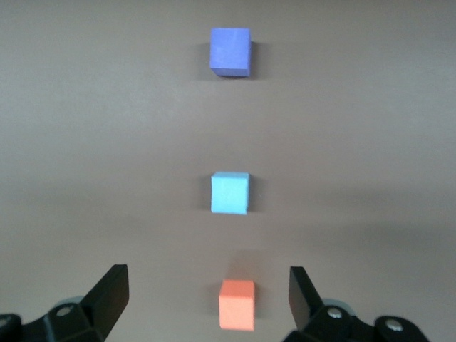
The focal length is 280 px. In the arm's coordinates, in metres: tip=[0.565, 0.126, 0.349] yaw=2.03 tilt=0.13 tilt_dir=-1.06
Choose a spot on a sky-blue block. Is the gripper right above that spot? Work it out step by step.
Sky-blue block: pixel (230, 185)
Where the gripper would land: (244, 186)
Gap right in the picture ≈ -0.024 m
Gap up in the picture ≈ 0.002 m
Picture right, in the arm's axes = (cos(yaw), sin(yaw)) = (cos(2.03), sin(2.03)) = (-0.443, 0.896)
Picture up, in the arm's axes = (-sin(yaw), cos(yaw)) = (-0.896, -0.443)
Move = gap right * picture right + gap up * picture up = -0.024 * (-0.443, 0.896) + 0.002 * (-0.896, -0.443) = (0.009, -0.022) m
Target = tip + move = (0.565, 0.126) + (0.009, -0.022) = (0.574, 0.104) m
Length of the move = sqrt(0.009^2 + (-0.022)^2) = 0.024 m
Lined up (within 0.02 m)? 0.024 >= 0.02, so no
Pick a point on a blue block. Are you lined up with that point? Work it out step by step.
Blue block: pixel (230, 43)
Where the gripper would land: (244, 186)
Gap right in the picture ≈ -0.021 m
Gap up in the picture ≈ 0.224 m
Picture right, in the arm's axes = (cos(yaw), sin(yaw)) = (cos(2.03), sin(2.03)) = (-0.443, 0.896)
Picture up, in the arm's axes = (-sin(yaw), cos(yaw)) = (-0.896, -0.443)
Move = gap right * picture right + gap up * picture up = -0.021 * (-0.443, 0.896) + 0.224 * (-0.896, -0.443) = (-0.191, -0.118) m
Target = tip + move = (0.565, 0.126) + (-0.191, -0.118) = (0.374, 0.008) m
Length of the move = sqrt((-0.191)^2 + (-0.118)^2) = 0.225 m
Lined up (within 0.02 m)? 0.225 >= 0.02, so no
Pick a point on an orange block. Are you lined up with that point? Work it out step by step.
Orange block: pixel (236, 296)
Where the gripper would land: (244, 186)
Gap right in the picture ≈ -0.017 m
Gap up in the picture ≈ -0.207 m
Picture right, in the arm's axes = (cos(yaw), sin(yaw)) = (cos(2.03), sin(2.03)) = (-0.443, 0.896)
Picture up, in the arm's axes = (-sin(yaw), cos(yaw)) = (-0.896, -0.443)
Move = gap right * picture right + gap up * picture up = -0.017 * (-0.443, 0.896) + (-0.207) * (-0.896, -0.443) = (0.193, 0.076) m
Target = tip + move = (0.565, 0.126) + (0.193, 0.076) = (0.758, 0.202) m
Length of the move = sqrt(0.193^2 + 0.076^2) = 0.207 m
Lined up (within 0.02 m)? 0.207 >= 0.02, so no
